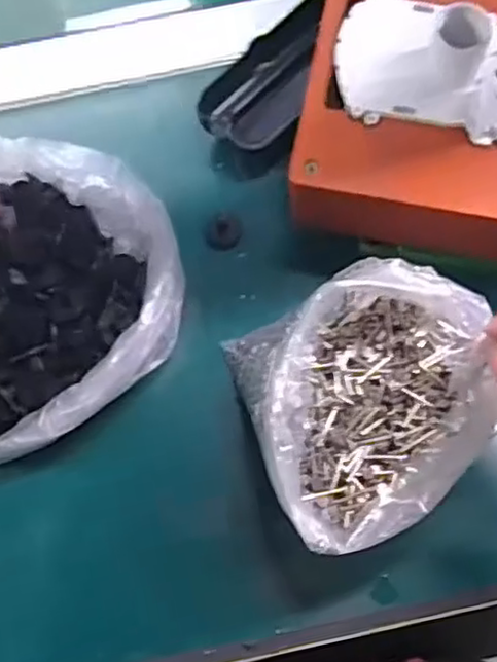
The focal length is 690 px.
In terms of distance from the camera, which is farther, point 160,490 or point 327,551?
point 160,490

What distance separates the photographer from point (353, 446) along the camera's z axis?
0.30 meters

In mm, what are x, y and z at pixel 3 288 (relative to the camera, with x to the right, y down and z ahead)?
(-123, -19, 369)

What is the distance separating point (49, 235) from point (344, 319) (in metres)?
0.17

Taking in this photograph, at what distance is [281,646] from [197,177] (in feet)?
0.92

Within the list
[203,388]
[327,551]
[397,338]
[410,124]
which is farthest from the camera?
[203,388]

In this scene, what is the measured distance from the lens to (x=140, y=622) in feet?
1.19

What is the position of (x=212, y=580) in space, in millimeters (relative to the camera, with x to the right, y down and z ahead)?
(-20, 137, 365)

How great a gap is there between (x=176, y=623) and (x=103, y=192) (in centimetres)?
23.7

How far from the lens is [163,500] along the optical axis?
383 millimetres

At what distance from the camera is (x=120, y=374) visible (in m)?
0.36

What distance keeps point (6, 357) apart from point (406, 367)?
20.1cm

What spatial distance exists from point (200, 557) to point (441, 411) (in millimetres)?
163

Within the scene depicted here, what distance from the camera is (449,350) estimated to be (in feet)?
0.97

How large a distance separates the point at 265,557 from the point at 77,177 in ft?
0.77

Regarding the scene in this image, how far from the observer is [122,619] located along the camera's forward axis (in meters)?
0.36

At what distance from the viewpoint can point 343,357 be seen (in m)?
0.31

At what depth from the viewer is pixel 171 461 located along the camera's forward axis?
388 millimetres

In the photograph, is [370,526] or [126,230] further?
[126,230]

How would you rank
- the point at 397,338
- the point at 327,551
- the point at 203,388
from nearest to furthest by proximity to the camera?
the point at 327,551
the point at 397,338
the point at 203,388

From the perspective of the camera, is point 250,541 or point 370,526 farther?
point 250,541

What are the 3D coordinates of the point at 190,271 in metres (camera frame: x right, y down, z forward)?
(-0.033, -0.032, 0.421)

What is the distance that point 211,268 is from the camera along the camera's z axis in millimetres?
420
